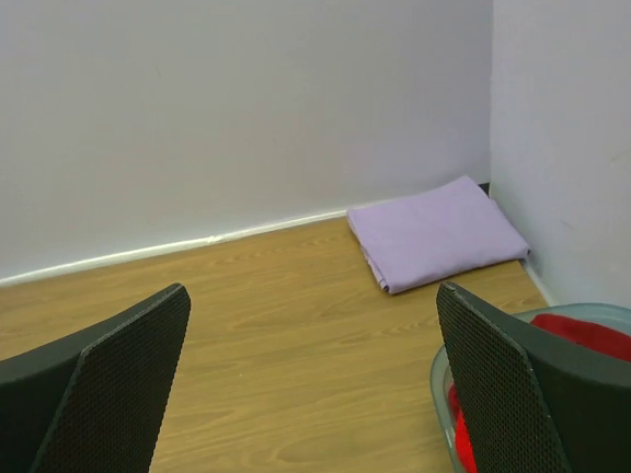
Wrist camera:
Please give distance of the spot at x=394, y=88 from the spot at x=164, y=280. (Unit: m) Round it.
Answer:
about 0.53 meters
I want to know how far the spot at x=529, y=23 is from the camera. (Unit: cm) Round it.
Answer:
about 57 centimeters
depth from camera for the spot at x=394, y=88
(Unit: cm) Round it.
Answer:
about 72 centimeters
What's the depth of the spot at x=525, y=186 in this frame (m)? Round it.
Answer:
about 0.67 meters
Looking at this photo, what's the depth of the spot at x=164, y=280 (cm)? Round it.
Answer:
about 79 centimeters
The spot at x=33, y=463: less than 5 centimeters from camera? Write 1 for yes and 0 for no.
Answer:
0
